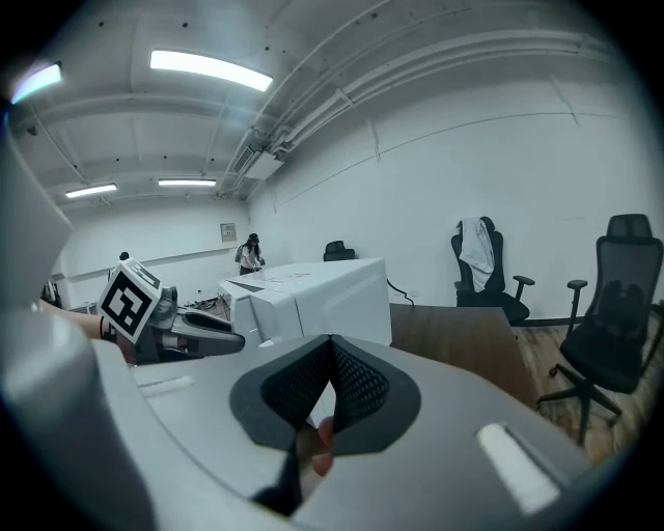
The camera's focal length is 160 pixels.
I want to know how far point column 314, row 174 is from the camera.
2.49 meters
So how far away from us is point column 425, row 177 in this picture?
1.44 meters
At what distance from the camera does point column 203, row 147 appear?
2.14 meters
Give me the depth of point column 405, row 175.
1.58 meters
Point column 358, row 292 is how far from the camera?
0.28 meters
